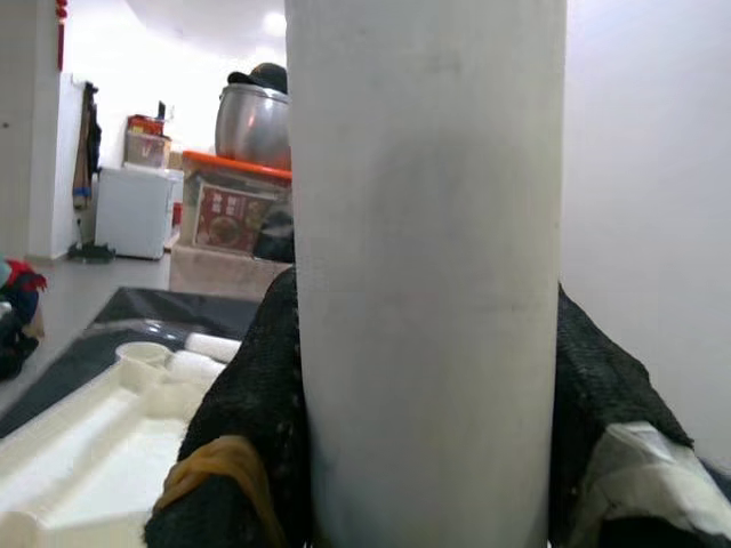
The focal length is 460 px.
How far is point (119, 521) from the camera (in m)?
0.32
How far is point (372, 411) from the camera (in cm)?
5.5
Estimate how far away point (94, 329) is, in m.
0.64
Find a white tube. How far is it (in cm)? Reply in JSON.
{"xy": [425, 120], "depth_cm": 5.6}
